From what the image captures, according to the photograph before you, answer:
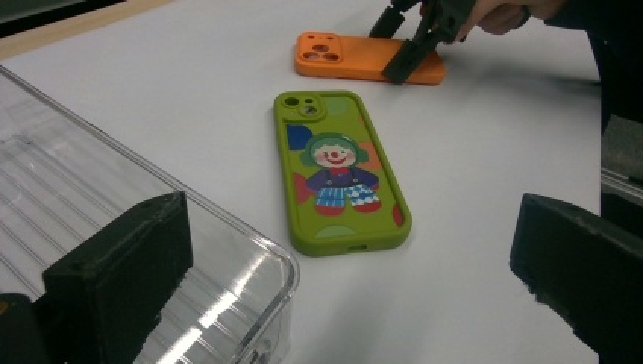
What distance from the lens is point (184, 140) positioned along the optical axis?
9.86 inches

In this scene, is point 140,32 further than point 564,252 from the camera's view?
Yes

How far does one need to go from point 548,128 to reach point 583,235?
0.287m

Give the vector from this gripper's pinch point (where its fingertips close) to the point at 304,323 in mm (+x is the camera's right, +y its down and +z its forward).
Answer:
(-19, 71, 57)

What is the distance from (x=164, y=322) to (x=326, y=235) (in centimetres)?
9.4

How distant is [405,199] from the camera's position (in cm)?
23.1

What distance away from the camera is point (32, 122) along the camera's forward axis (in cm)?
25.0

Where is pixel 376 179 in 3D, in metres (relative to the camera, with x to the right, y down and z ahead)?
(0.037, -0.002, 0.225)

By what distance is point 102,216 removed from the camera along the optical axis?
0.656 feet

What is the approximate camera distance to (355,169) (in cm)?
22.9

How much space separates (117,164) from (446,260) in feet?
0.752

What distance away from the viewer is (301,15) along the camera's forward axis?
417 millimetres

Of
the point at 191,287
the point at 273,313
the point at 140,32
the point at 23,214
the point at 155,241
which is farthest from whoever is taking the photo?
the point at 140,32

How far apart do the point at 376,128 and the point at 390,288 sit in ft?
0.466

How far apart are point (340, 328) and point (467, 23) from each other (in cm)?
28.4

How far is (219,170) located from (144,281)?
0.171 metres

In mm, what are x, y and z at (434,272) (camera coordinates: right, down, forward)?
(67, 53, 195)

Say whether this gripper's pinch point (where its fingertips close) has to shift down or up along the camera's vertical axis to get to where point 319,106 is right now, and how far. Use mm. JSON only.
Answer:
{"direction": "up", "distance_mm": 64}

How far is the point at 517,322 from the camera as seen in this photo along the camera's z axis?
0.179 meters

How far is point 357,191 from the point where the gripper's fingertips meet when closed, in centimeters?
10.5

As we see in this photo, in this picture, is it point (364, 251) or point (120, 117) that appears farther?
point (120, 117)

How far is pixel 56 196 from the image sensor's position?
0.206 m

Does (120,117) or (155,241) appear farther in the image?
(120,117)

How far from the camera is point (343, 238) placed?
19.1 centimetres

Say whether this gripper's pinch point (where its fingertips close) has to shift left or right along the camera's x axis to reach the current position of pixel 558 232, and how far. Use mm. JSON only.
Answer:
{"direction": "right", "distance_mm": 44}

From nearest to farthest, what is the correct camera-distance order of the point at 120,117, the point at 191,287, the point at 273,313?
the point at 273,313 → the point at 191,287 → the point at 120,117

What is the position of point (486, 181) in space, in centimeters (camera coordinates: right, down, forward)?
(12.5, -0.1, 24.9)
